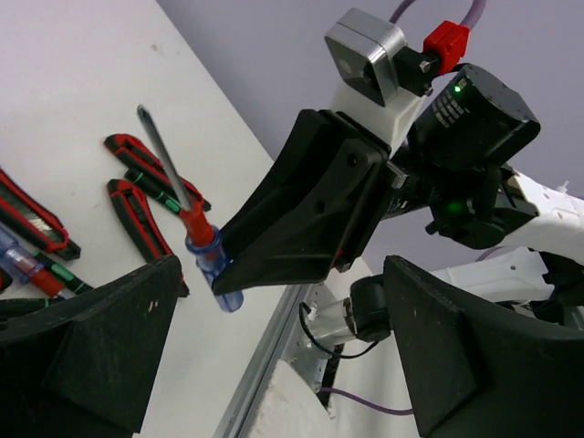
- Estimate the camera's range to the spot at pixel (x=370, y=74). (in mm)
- Somewhere near 184 millimetres.
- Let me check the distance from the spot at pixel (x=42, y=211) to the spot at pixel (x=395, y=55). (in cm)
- About 33.2 centimetres apart.
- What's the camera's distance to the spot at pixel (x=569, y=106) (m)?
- Roughly 0.602 metres.
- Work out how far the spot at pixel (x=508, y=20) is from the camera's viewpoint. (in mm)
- Roughly 564 millimetres from the viewpoint.
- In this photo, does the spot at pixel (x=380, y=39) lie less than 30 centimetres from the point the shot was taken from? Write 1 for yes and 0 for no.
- 1
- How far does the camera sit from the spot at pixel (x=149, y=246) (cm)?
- About 40.7 centimetres from the camera.
